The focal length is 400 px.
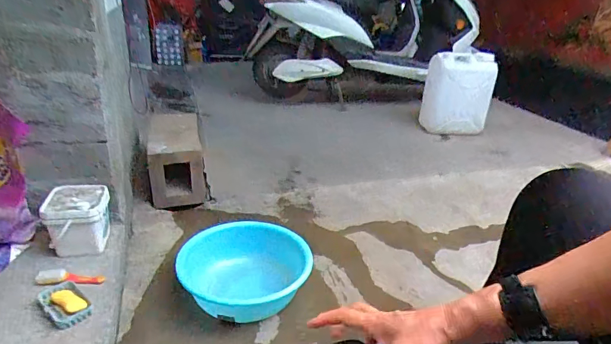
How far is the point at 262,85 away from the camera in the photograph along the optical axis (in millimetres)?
2858

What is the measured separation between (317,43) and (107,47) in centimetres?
168.7

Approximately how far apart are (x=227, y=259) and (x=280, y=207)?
45.5 centimetres

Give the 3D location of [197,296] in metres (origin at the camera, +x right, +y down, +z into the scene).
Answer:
(-0.309, 0.355, 1.152)

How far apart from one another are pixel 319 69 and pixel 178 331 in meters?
1.997

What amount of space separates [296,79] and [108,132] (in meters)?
1.709

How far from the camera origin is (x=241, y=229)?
4.155 feet

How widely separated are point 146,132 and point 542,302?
174.5cm

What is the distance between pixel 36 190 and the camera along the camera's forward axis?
1.129m

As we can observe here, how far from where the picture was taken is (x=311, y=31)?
2566mm

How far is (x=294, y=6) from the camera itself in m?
2.290

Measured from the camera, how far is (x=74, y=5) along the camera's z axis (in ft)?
3.314

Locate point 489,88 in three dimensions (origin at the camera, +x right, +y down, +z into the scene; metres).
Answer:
(1.123, -0.510, 2.457)

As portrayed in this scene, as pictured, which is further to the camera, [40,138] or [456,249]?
[456,249]

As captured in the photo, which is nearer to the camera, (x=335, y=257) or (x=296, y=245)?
(x=296, y=245)

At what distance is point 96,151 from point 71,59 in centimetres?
27.0

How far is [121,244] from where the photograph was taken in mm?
1255

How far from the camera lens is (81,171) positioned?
1192mm

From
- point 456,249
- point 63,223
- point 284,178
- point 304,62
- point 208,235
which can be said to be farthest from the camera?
point 304,62

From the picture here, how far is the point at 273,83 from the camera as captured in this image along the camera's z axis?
2.843m

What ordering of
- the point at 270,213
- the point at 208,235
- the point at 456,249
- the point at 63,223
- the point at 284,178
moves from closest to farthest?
1. the point at 63,223
2. the point at 208,235
3. the point at 456,249
4. the point at 270,213
5. the point at 284,178

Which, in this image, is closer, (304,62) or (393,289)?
(393,289)

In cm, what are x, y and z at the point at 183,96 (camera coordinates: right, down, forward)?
(-80.8, -50.4, 267.5)
